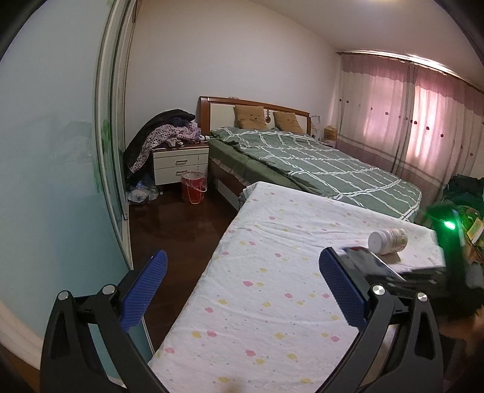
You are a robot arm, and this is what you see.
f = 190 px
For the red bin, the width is 0.25 m.
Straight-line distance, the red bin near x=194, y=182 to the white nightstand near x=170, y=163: 0.32 m.
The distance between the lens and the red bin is 1.74 m.
